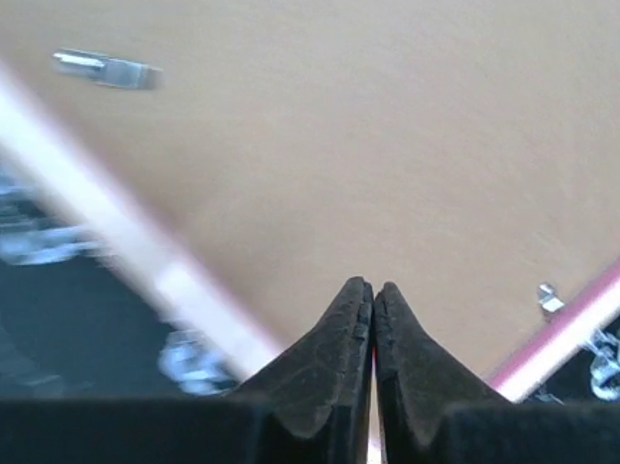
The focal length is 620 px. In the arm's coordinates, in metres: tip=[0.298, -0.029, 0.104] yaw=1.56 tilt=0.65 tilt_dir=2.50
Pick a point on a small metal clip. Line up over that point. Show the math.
Small metal clip: pixel (112, 72)
Going straight down, the gripper lands at: (280, 190)
Gap right in the picture ≈ -0.048 m
Gap up in the picture ≈ 0.044 m
Picture right, in the arm's axes = (cos(yaw), sin(yaw)) = (cos(1.56), sin(1.56)) = (0.011, 1.000)
Picture up, in the arm's axes = (-sin(yaw), cos(yaw)) = (-1.000, 0.011)
Move = gap right * picture right + gap up * picture up = -0.048 * (0.011, 1.000) + 0.044 * (-1.000, 0.011) = (-0.045, -0.048) m
New position = tip + move = (0.298, -0.029) + (-0.045, -0.048) = (0.253, -0.077) m
Distance to move = sqrt((-0.045)^2 + (-0.048)^2) = 0.066 m
Lined up before moving (within 0.02 m)? 0.066 >= 0.02, so no
